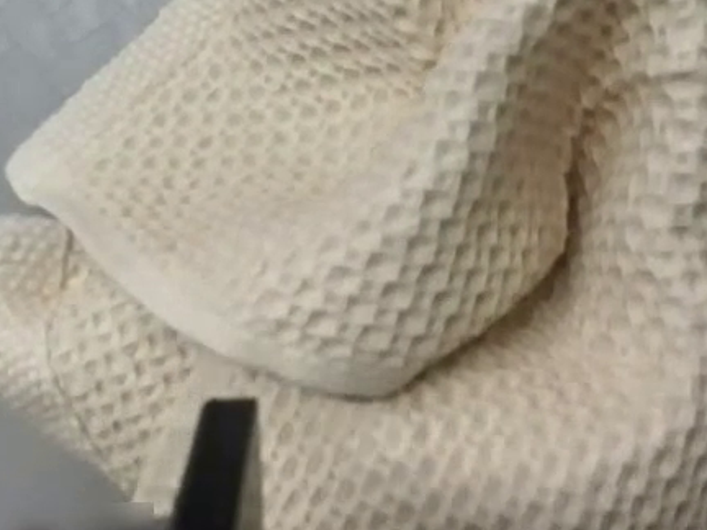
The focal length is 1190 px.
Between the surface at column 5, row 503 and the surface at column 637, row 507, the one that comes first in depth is the surface at column 637, row 507.
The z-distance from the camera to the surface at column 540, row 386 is 20 cm.
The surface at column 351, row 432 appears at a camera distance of 20 cm.
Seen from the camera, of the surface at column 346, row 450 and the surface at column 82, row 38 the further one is the surface at column 82, row 38.
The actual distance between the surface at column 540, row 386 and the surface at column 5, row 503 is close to 14 cm.
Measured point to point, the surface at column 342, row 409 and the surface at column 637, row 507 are 5 cm apart.
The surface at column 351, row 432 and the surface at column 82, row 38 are 12 cm apart.
